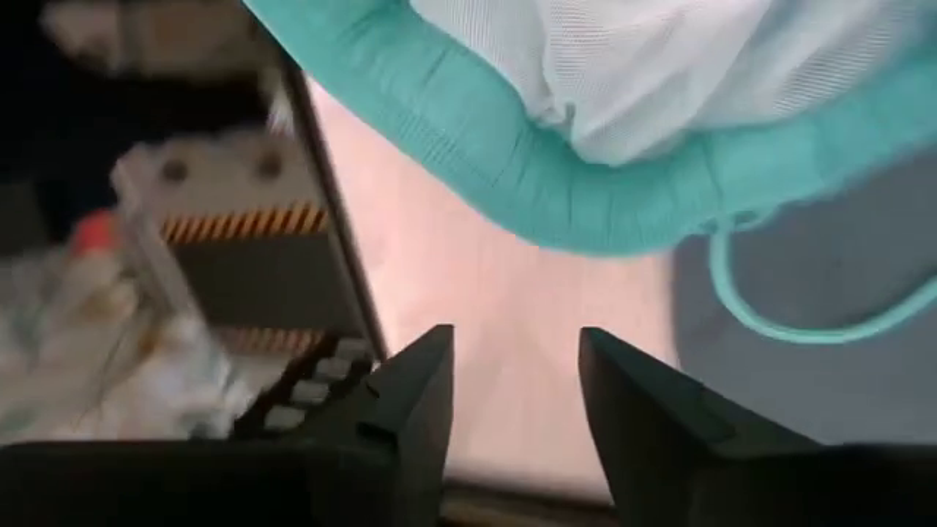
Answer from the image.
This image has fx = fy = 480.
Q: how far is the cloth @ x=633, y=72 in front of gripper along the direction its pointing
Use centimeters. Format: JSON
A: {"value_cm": 13.2}
